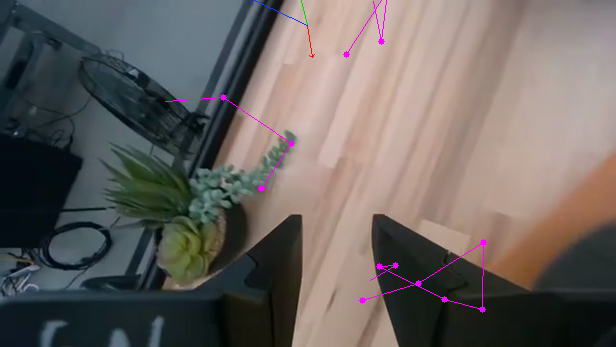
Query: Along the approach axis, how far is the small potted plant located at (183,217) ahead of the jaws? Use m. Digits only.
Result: 0.154
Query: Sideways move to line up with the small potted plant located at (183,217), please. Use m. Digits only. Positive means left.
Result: 0.125
